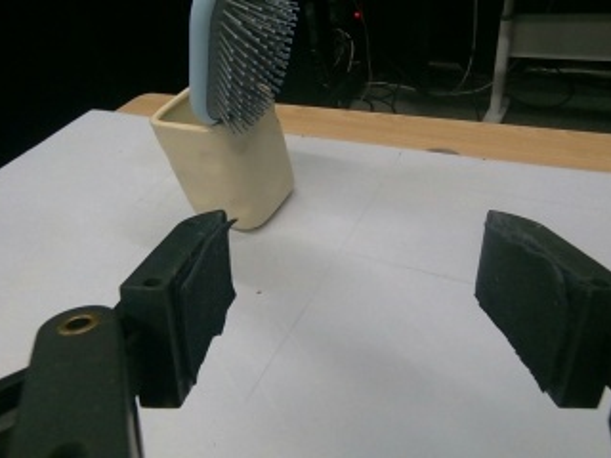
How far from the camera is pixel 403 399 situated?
236mm

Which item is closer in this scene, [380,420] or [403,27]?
[380,420]

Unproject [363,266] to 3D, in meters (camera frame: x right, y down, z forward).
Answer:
(0.045, 0.029, 0.317)

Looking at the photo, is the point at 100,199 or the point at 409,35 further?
the point at 409,35

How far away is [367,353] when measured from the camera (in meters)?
0.262

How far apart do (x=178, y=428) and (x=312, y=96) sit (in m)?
1.820

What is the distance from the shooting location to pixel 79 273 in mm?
379

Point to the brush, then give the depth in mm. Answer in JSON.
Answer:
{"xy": [235, 58], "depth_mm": 244}

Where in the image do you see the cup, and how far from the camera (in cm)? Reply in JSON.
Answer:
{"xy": [228, 166], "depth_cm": 32.0}

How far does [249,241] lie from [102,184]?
23.3cm

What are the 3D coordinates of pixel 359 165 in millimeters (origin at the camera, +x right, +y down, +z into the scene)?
(55, -64, 415)

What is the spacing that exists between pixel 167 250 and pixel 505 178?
0.344m

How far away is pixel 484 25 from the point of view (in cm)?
158.2

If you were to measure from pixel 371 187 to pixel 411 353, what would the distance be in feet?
0.573

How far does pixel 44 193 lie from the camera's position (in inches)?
19.73

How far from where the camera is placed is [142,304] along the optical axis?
0.230ft

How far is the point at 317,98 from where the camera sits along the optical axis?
190.5 cm

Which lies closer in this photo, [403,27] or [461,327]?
[461,327]

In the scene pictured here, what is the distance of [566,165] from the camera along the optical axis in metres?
0.383
